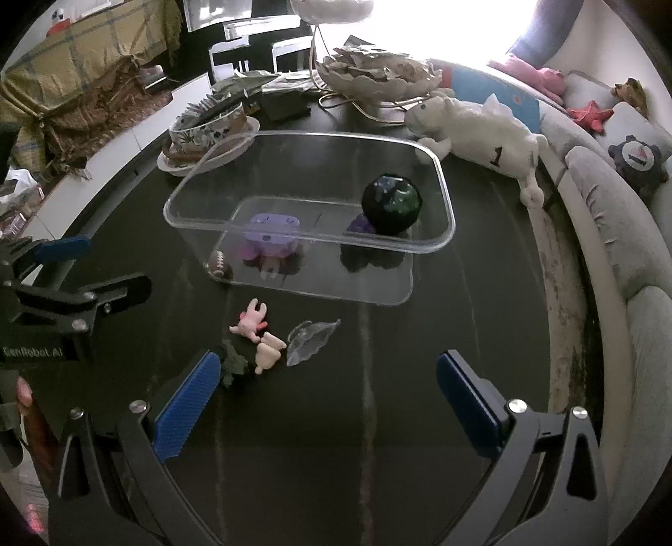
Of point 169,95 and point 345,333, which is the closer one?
point 345,333

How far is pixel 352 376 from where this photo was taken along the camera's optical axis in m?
0.20

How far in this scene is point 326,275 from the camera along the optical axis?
0.845 ft

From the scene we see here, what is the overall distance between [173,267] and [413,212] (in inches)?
11.02

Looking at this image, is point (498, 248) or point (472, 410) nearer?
point (472, 410)

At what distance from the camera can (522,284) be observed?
248 millimetres

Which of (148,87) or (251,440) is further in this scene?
(148,87)

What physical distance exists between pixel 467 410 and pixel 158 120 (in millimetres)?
1613

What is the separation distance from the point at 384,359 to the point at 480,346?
3.88 inches

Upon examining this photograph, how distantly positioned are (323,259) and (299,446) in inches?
6.96

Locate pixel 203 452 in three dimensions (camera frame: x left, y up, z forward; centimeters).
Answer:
(11.0, -15.5, 16.6)

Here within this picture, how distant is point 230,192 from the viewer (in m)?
0.29

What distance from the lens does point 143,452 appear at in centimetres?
4.2

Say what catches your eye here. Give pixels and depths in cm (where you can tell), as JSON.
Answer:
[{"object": "clear plastic bin", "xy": [445, 185]}, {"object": "dark tabletop", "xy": [462, 336], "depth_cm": 21.8}, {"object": "purple toy", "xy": [273, 231], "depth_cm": 16.6}, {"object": "white plush animal", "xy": [475, 126], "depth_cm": 33.4}, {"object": "dark ball", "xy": [391, 202], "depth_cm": 24.1}, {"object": "small brown football", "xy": [219, 265], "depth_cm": 24.5}]

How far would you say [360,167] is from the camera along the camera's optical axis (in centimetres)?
27.1

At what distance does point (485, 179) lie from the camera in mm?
359

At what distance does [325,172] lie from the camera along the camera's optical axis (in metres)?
0.29

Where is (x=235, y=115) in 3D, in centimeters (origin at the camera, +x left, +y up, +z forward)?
(16.4, 28.0, 36.9)
